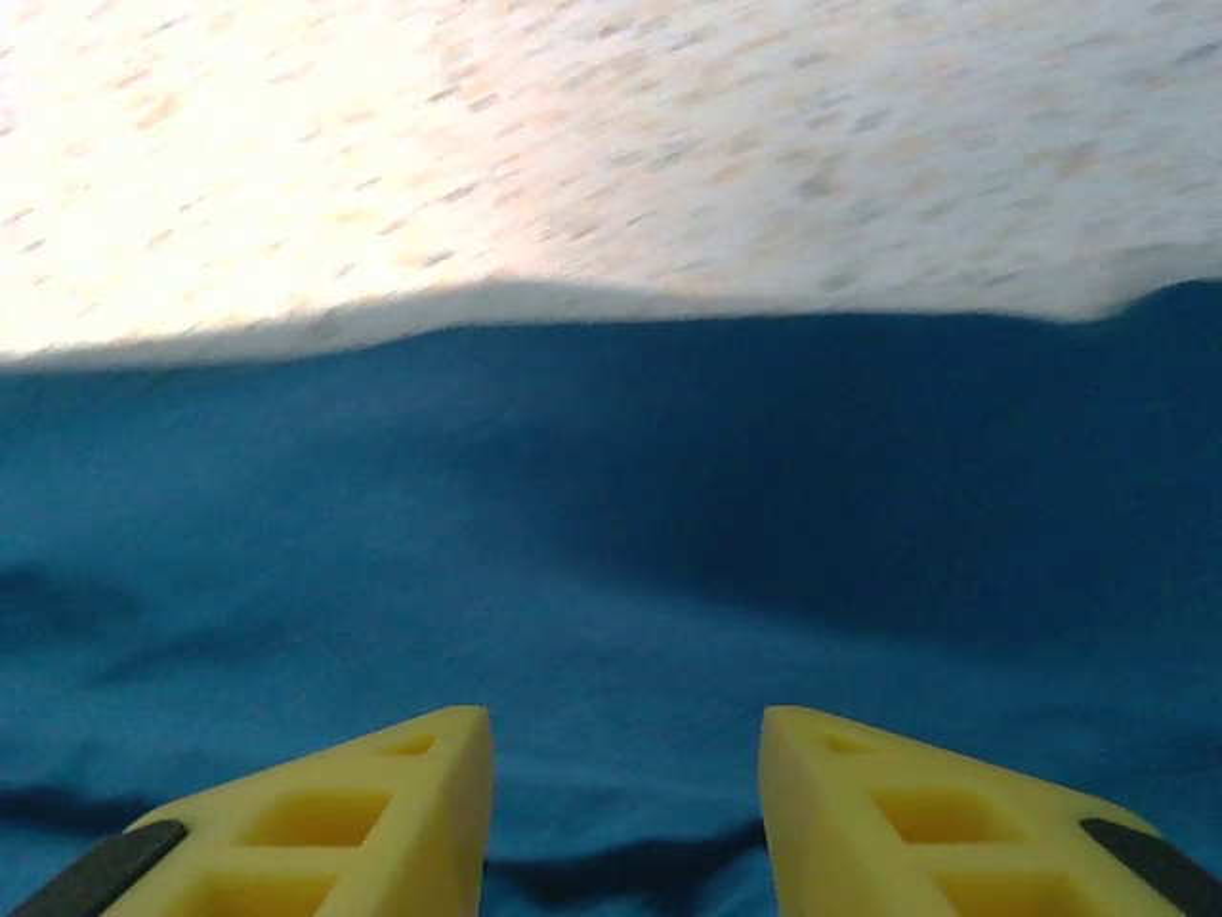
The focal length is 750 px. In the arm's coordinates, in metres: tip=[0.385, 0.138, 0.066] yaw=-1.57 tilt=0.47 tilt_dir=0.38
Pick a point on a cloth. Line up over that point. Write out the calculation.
Cloth: at (611, 574)
Where the gripper would land: (670, 648)
Error right in the picture: about -0.011 m
Error up in the picture: about 0.013 m
Picture right, in the arm's axes = (cos(yaw), sin(yaw)) = (cos(-1.57), sin(-1.57)) = (0.001, -1.000)
Picture up, in the arm's axes = (-sin(yaw), cos(yaw)) = (1.000, 0.001)
Move = error right * picture right + error up * picture up = -0.011 * (0.001, -1.000) + 0.013 * (1.000, 0.001) = (0.013, 0.011) m
New position = tip + move = (0.385, 0.138) + (0.013, 0.011) = (0.398, 0.149) m
Length of the move = sqrt(0.013^2 + 0.011^2) = 0.017 m
Lined up to begin with (within 0.02 m)? 0.017 < 0.02, so yes
